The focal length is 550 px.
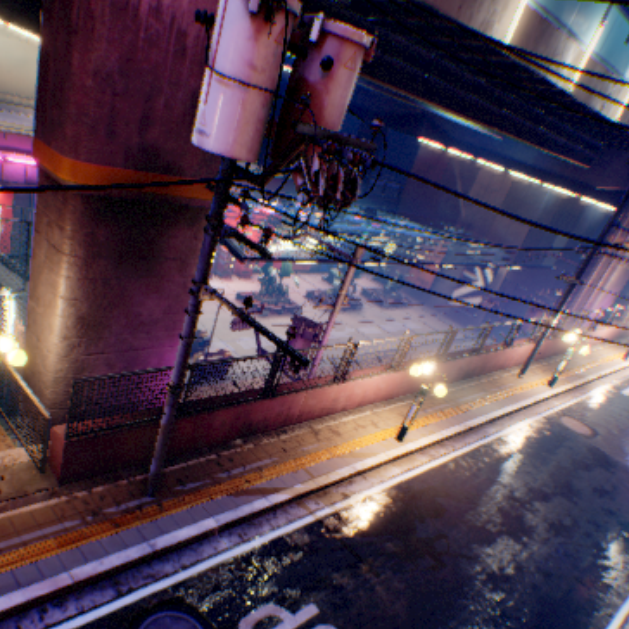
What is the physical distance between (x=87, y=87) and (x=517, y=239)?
42.9 metres

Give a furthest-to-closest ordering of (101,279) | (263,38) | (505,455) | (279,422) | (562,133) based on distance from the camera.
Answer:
(562,133)
(505,455)
(279,422)
(101,279)
(263,38)

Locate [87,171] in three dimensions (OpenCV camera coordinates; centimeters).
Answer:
(-357, -215, 887)

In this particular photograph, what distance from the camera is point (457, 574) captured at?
35.2 ft

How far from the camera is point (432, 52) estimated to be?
768 inches

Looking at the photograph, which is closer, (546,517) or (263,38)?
(263,38)

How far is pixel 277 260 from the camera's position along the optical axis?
2485 cm

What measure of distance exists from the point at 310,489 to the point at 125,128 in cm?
756

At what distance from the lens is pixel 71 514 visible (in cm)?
856

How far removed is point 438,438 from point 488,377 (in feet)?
21.9

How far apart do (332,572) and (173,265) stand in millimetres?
6585

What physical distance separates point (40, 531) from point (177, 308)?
509 cm

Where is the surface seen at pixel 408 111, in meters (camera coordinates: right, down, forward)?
(6.21, -13.33, 41.37)

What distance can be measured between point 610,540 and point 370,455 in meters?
6.55

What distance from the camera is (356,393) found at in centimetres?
1504

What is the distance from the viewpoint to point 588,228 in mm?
55745

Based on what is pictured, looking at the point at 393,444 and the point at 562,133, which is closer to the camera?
the point at 393,444

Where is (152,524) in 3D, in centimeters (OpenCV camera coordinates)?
(-281, 366, 896)

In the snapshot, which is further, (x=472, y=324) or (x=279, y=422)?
(x=472, y=324)

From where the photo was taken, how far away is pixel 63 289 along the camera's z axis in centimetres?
951

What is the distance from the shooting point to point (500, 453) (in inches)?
644

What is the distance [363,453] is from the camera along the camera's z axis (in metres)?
13.4

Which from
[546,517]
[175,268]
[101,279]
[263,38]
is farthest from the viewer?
[546,517]
